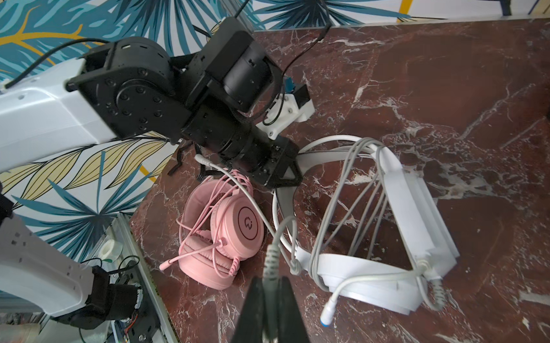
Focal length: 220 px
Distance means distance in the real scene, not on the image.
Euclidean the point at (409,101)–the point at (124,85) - 15.6 in
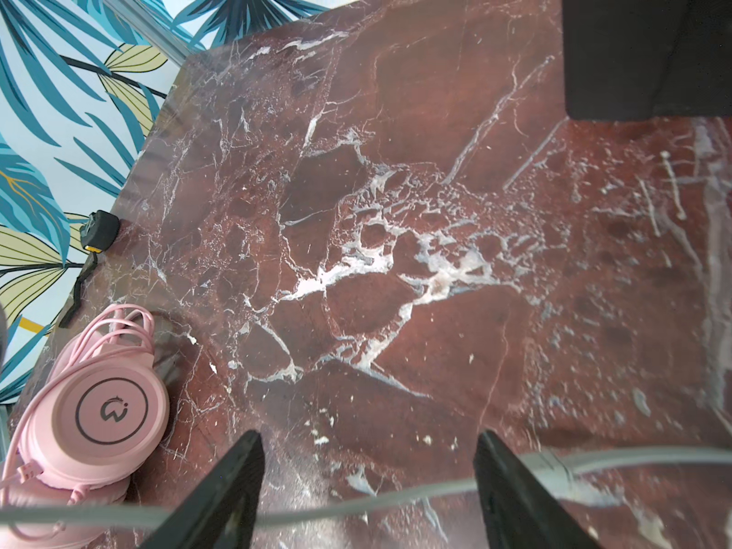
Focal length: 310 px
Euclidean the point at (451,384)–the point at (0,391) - 33.4 in
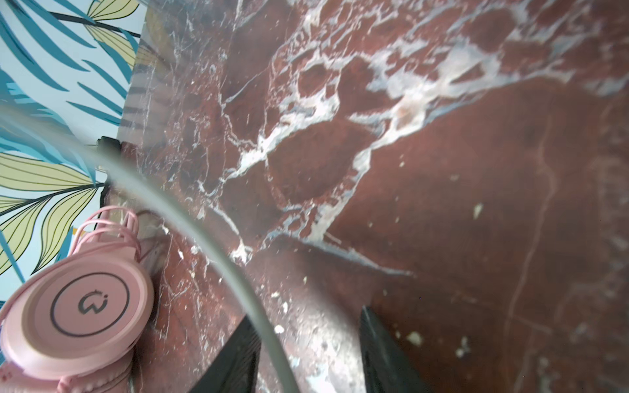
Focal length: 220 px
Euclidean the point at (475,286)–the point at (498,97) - 2.5 in
